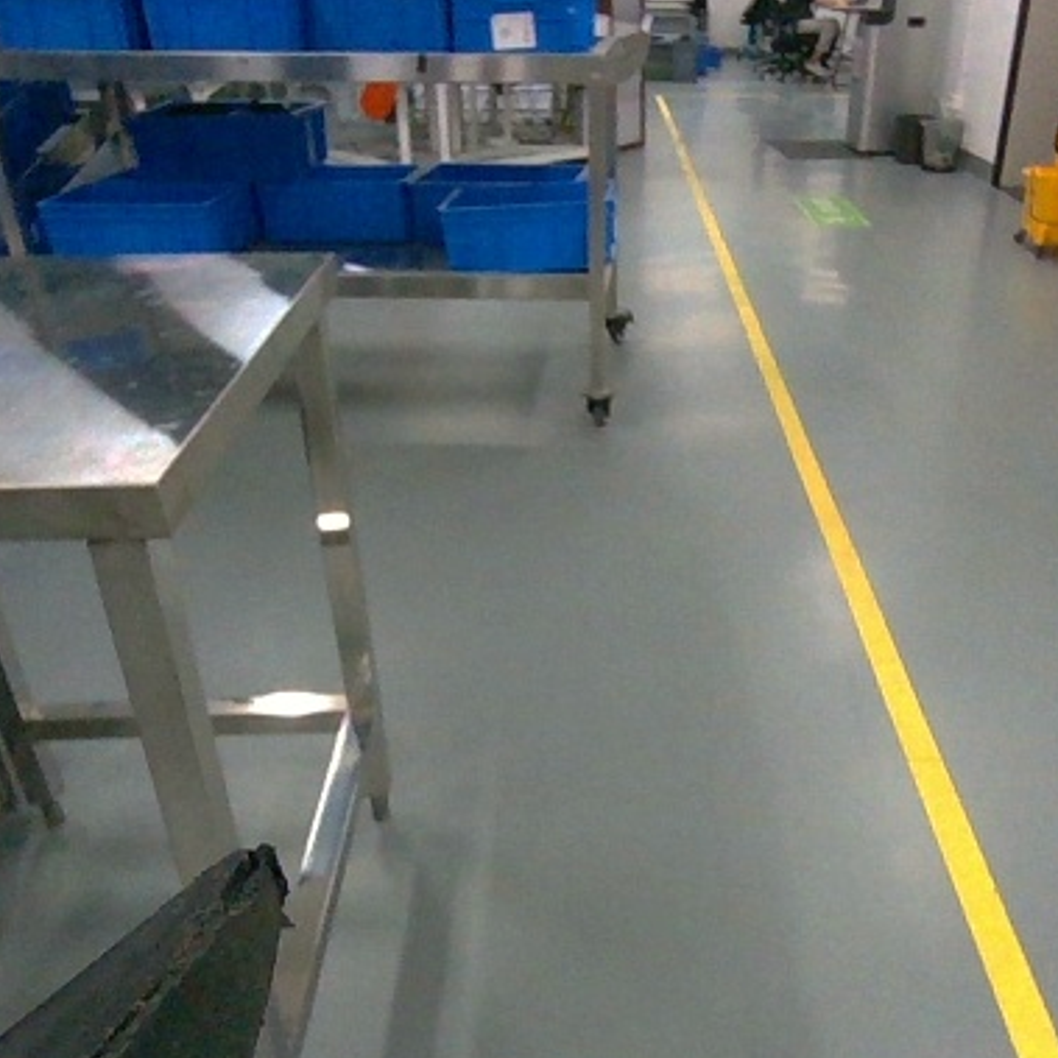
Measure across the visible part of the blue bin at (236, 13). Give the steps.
Physical size ~ 36.2 cm
Edge pixels: (146, 13), (308, 13)
Apparent size = 308 - 146 = 162 px
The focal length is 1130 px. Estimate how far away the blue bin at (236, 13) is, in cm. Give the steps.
Depth = focal length * physical size / apparent size = 1130 * 36.2 / 162 = 252.5 cm
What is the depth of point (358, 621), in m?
1.452
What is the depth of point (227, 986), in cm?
8.7
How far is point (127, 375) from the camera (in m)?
0.882
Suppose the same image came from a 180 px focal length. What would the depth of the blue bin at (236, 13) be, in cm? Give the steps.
Depth = focal length * physical size / apparent size = 180 * 36.2 / 162 = 40.2 cm
